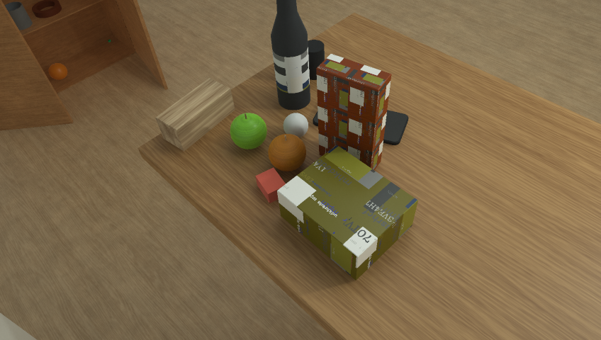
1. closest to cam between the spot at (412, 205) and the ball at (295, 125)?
The spot at (412, 205) is closer to the camera.
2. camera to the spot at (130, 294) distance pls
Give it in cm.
It's roughly 139.2 cm from the lens.
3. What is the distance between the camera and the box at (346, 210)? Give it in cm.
Around 59.8 cm.
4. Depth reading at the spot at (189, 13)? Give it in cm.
Close to 244.7 cm.
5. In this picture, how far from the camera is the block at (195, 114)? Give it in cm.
Estimated at 75.3 cm.
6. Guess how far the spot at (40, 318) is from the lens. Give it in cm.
Maybe 135.7 cm.
